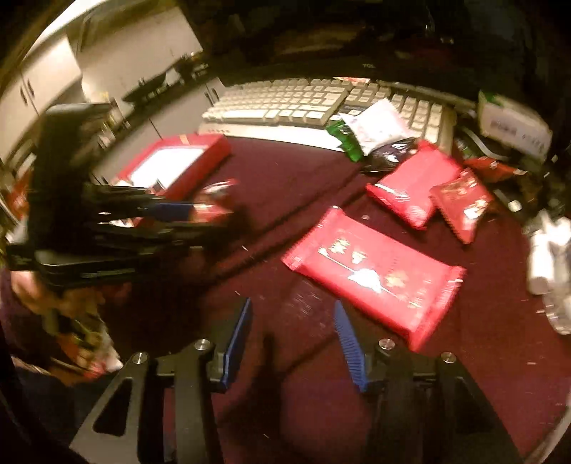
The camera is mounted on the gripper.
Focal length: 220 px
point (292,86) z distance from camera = 12 inches.
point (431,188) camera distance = 6 inches.
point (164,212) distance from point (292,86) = 12 inches.
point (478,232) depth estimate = 5 inches.
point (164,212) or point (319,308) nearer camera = Point (319,308).
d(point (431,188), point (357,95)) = 8 inches.
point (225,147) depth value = 11 inches.
